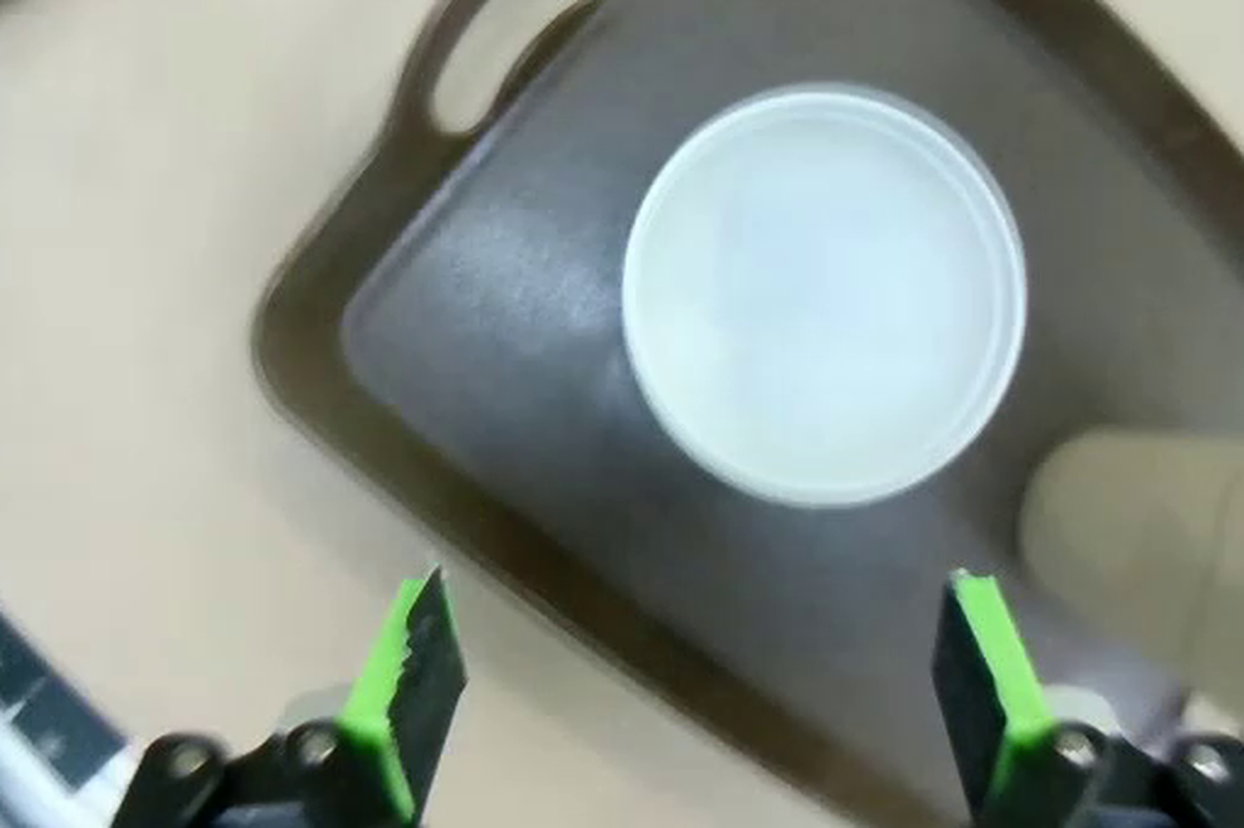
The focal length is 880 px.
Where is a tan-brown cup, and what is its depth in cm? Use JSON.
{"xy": [1223, 558], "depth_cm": 18.0}
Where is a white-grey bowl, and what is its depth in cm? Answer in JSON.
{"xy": [826, 293], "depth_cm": 27.5}
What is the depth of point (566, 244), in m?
0.28
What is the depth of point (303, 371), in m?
0.26
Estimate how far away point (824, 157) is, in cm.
25.6
